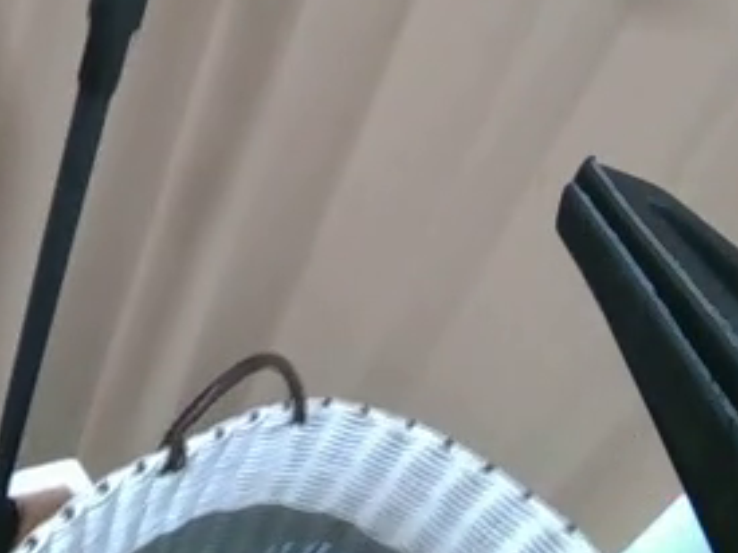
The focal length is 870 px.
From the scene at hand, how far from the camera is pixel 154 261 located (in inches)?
38.85

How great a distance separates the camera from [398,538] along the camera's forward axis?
0.889 meters

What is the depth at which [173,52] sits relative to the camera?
2.685 feet

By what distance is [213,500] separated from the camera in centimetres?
79.2

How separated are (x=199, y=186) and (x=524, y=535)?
467 millimetres

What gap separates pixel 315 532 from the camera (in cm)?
88.9

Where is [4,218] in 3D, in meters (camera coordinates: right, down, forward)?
(-0.408, -0.064, 0.921)

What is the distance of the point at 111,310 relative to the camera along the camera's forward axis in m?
1.026

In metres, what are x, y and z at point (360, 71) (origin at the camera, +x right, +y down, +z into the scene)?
(-0.010, -0.204, 0.870)

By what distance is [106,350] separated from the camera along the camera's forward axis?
42.08 inches

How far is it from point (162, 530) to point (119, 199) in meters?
0.358

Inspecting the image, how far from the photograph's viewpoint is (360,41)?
848 mm

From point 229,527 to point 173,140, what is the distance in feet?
1.286

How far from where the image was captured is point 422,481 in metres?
0.848

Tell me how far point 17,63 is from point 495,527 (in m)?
0.635

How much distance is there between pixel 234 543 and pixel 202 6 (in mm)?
527

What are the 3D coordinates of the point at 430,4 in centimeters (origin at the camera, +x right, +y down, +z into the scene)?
(5.6, -25.7, 83.3)

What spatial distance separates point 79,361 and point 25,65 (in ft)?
1.370
